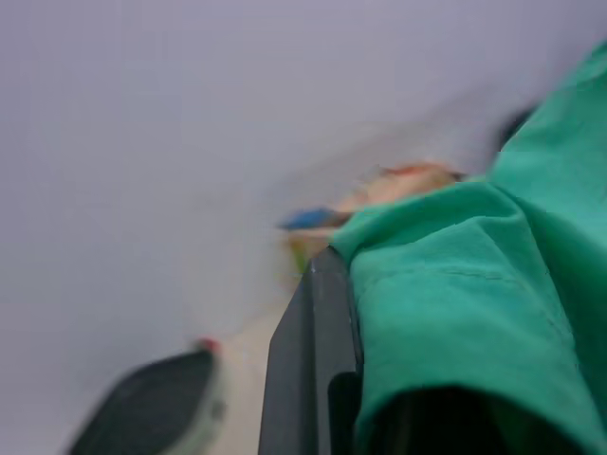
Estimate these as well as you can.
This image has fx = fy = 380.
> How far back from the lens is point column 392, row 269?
7.2 centimetres
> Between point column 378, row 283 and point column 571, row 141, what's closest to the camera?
point column 378, row 283
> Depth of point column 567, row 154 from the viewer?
10.6 centimetres
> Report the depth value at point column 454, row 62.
84.3 centimetres
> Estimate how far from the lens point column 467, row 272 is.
6.7 centimetres
